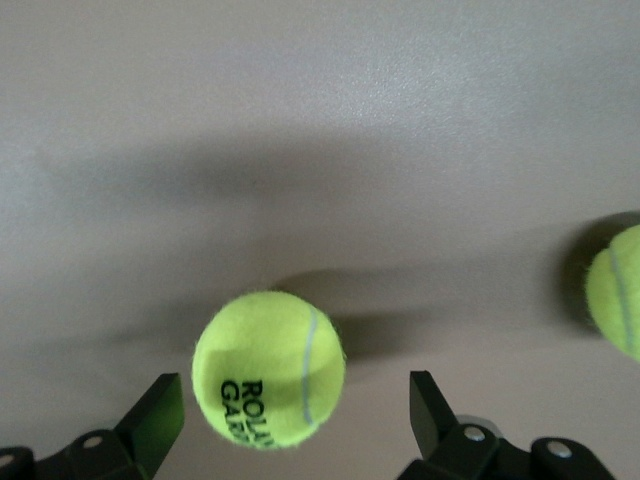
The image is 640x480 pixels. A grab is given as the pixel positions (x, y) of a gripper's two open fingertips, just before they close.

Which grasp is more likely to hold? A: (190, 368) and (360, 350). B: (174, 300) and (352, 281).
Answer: A

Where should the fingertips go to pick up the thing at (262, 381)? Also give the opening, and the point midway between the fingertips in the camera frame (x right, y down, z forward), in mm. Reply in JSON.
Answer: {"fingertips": [[177, 332], [366, 382]], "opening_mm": 87, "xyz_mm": [-22, 52, 173]}

